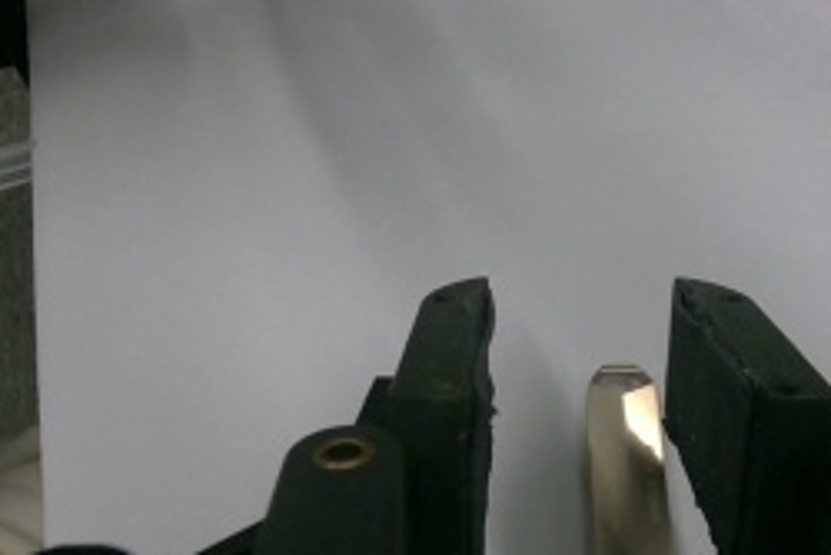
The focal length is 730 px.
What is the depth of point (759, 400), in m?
0.07
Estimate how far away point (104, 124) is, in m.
0.18
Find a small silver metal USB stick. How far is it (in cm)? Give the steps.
Pixel: (629, 480)
Edges: (586, 483), (665, 480)
Size in the image = sqrt((665 - 586)^2 + (483 - 480)^2) = 79 px
True size: about 1.3 cm
Distance = focal length * true size / size in the image = 730 * 1.3 / 79 = 12.0 cm
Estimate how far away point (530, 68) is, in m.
0.18
